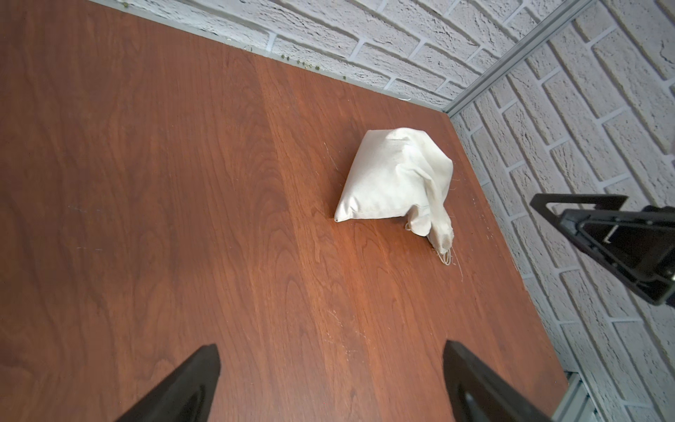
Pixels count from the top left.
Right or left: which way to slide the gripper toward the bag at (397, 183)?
Right
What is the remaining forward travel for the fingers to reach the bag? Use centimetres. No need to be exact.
24 cm
